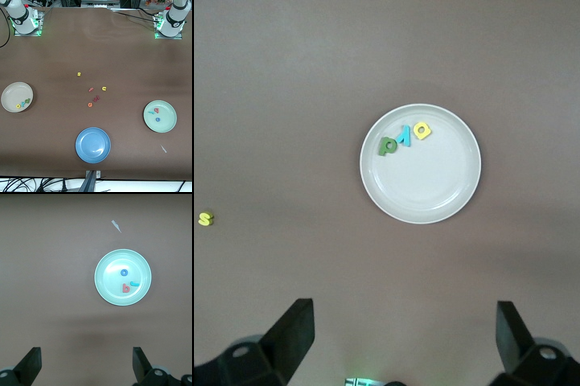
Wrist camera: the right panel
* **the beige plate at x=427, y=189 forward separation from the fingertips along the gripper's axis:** 380 millimeters
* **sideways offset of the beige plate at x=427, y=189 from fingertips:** 13 millimeters right
